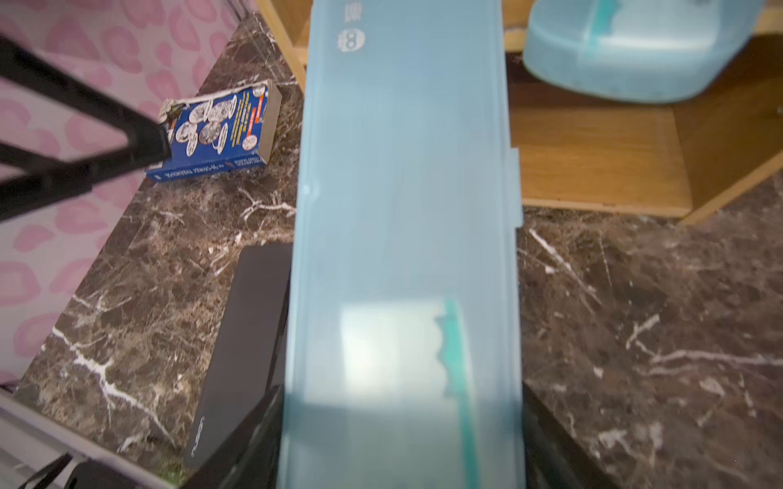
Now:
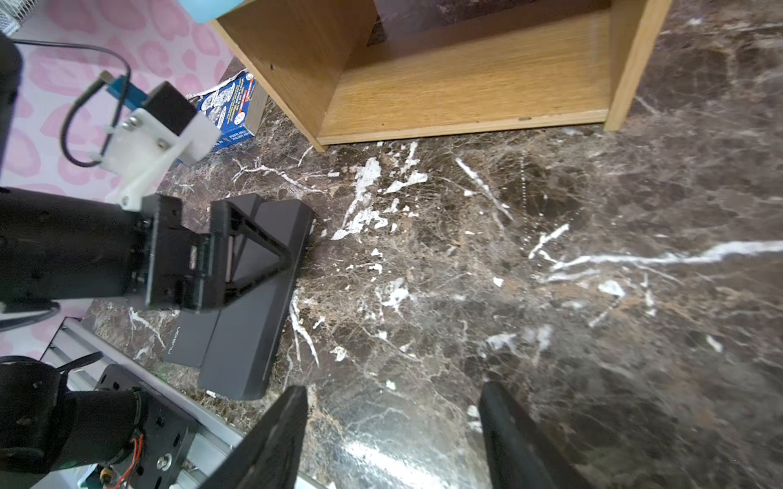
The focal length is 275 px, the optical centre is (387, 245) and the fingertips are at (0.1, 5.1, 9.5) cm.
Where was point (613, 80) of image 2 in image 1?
[692, 182]
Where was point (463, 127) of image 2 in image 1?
[543, 202]
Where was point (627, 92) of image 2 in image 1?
[723, 201]
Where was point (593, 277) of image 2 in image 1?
[693, 374]
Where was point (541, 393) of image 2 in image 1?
out of view
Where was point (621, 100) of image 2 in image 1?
[711, 206]
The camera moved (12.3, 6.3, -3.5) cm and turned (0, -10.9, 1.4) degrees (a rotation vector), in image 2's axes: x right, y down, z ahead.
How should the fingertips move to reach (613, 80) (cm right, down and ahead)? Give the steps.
Match in image 1: (692, 182)
Lens distortion: small
With the camera's turn undone = (692, 182) rotated by (0, 10.9, -1.4) degrees = (840, 153)
Disparity in x = 840 − 613 = 227 px
Pixels from centre = 840 − 387 = 453 px
Depth = (focal length × move right − pixels from centre × move ahead) ÷ disparity = (275 × 12.3 − 453 × (-3.5)) ÷ 227 = (3382.5 − (-1585.5)) ÷ 227 = 4968 ÷ 227 = 21.9 cm
Right of the camera ≈ 18.0 cm
Down from the camera ≈ -12.3 cm
Offset = (right, down, depth) − fingertips = (18.0, -12.3, 21.9) − (0.1, 5.1, 9.5) = (17.9, -17.4, 12.4) cm
Would the fingertips close on that exact spot? no
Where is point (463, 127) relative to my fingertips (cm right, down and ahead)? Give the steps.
Match in image 1: (543, 202)
Lens distortion: small
With the camera's turn undone = (543, 202) rotated by (0, 10.9, -1.4) degrees = (620, 191)
Disparity in x = 620 − 463 = 157 px
Pixels from centre = 620 − 387 = 233 px
Depth = (focal length × move right − pixels from centre × move ahead) ÷ disparity = (275 × 12.3 − 233 × (-3.5)) ÷ 157 = (3382.5 − (-815.5)) ÷ 157 = 4198 ÷ 157 = 26.7 cm
Right of the camera ≈ 7.4 cm
Down from the camera ≈ -10.7 cm
Offset = (right, down, depth) − fingertips = (7.4, -10.7, 26.7) − (0.1, 5.1, 9.5) = (7.3, -15.8, 17.2) cm
Would the fingertips close on that exact spot? no
